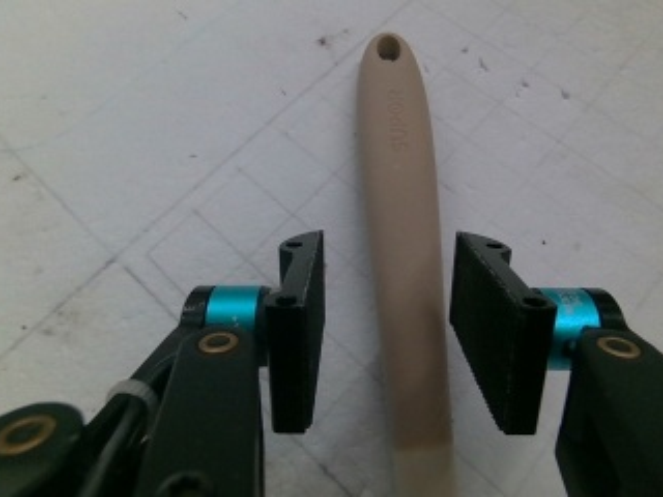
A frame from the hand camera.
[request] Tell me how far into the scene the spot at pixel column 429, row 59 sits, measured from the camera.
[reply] 163mm
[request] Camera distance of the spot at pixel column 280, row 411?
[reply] 77mm
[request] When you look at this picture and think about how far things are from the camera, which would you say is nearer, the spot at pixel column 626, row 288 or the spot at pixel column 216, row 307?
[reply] the spot at pixel column 216, row 307
